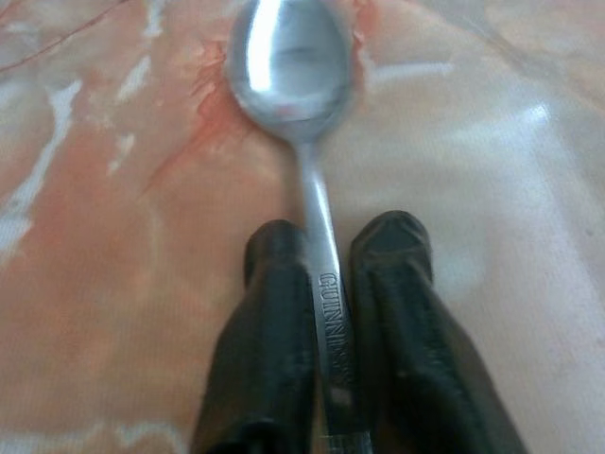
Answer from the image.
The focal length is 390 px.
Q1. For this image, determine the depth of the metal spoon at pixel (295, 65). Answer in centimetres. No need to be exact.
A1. 14 cm

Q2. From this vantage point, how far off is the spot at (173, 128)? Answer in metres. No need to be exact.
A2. 0.14 m

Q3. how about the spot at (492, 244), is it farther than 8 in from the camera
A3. no

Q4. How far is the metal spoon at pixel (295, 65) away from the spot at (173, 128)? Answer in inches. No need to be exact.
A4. 2 in

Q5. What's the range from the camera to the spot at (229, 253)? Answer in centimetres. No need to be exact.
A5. 11 cm

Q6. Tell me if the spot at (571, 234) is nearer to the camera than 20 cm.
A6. yes

